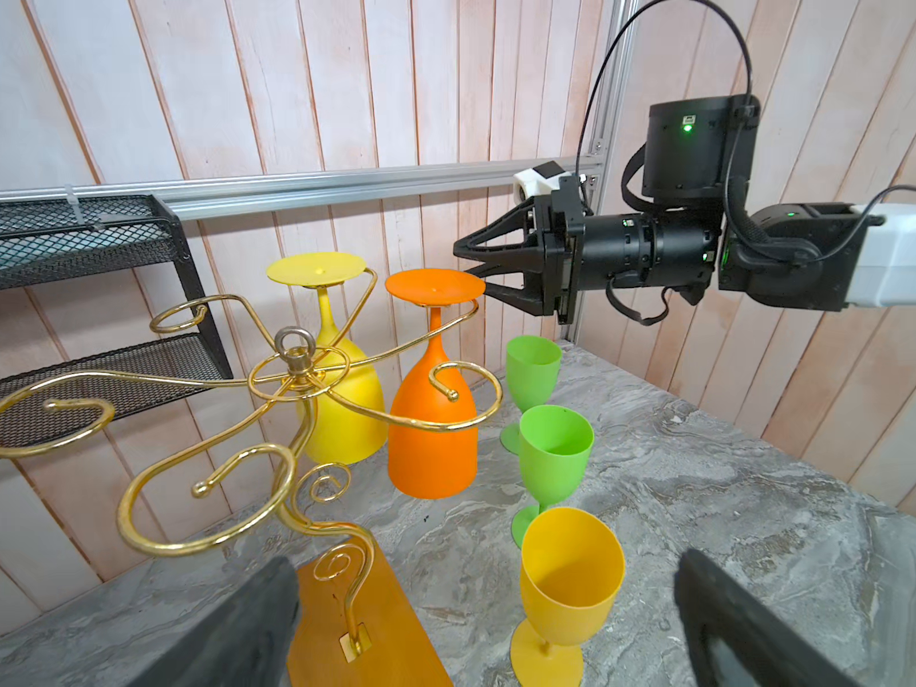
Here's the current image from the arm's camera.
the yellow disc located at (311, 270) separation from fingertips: 25.6cm.
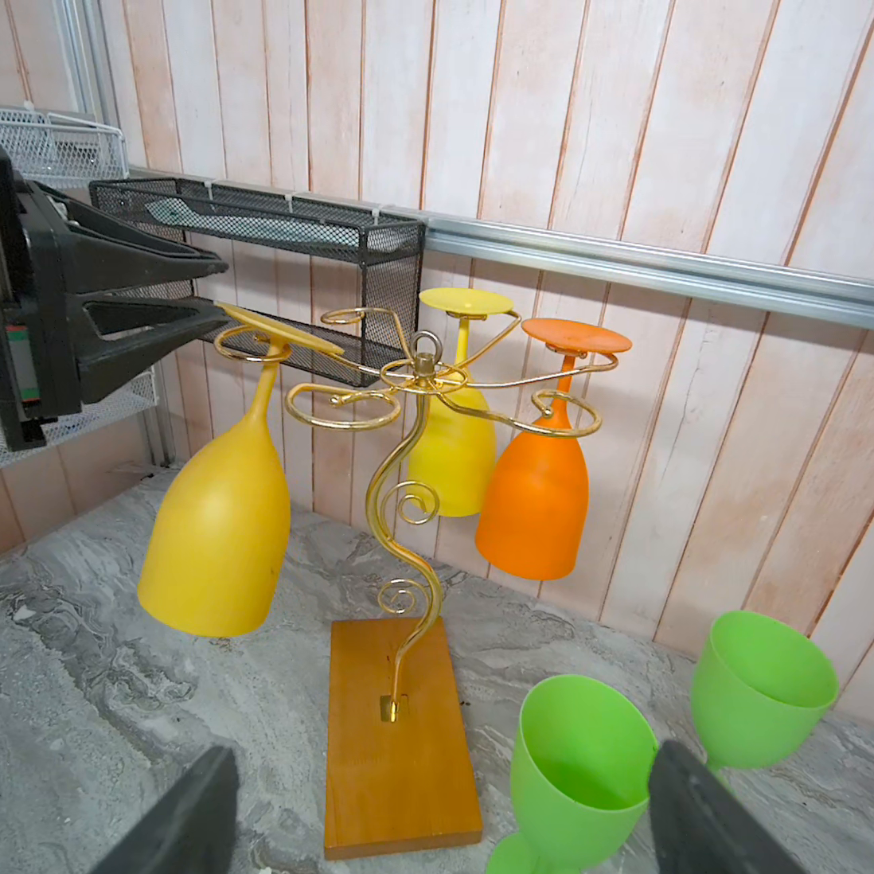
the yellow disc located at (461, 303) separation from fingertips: 37.3cm.
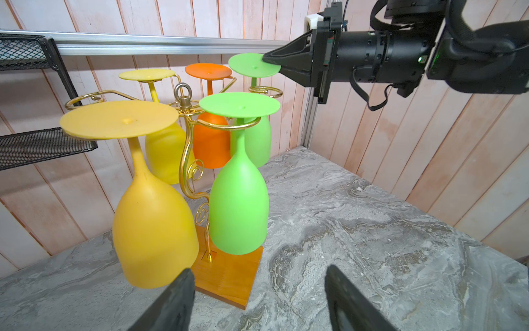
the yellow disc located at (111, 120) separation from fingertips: 14.4cm.
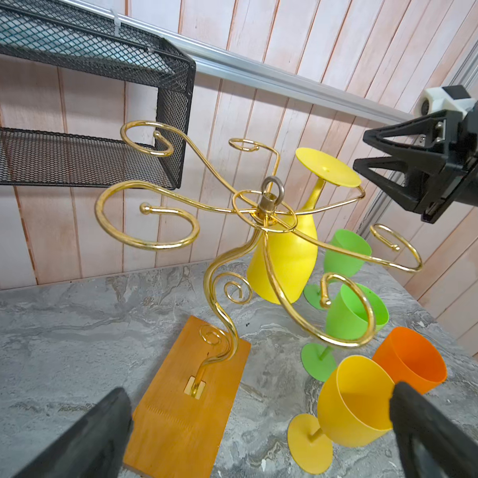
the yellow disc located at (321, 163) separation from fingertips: 23.4cm.
